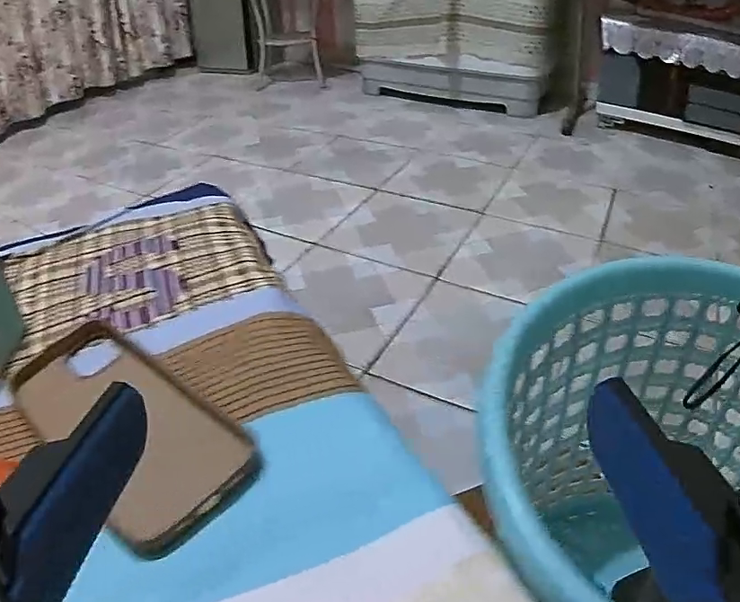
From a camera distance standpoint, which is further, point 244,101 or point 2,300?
point 244,101

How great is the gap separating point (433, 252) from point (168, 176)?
2.972 feet

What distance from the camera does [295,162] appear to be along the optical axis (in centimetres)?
165.2

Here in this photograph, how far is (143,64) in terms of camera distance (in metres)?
2.526

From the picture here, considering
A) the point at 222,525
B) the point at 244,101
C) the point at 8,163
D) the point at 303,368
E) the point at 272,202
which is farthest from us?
the point at 244,101

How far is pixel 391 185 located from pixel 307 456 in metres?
1.323

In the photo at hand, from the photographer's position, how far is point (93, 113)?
223.6 cm

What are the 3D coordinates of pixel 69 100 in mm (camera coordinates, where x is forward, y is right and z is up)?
(2433, -1561, 997)

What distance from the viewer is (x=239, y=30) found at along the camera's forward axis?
2.454m

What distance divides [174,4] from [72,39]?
62.9 cm

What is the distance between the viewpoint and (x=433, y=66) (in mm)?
1939

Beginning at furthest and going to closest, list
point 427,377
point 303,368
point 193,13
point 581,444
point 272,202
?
point 193,13 > point 272,202 > point 427,377 > point 581,444 > point 303,368

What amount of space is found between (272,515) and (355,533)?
3.4 cm

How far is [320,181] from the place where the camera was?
1.529 m

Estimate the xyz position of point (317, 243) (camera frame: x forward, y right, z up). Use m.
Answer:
(1.275, -0.121, 0.131)

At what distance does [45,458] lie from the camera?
78 mm

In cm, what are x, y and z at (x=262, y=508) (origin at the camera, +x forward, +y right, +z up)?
(21.6, -4.4, -8.7)

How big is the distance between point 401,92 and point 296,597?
2127 mm

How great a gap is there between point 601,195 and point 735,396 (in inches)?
48.29

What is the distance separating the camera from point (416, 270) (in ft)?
3.871

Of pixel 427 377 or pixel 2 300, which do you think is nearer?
pixel 2 300

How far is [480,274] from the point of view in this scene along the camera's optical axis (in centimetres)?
115.9

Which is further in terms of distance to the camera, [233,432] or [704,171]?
[704,171]
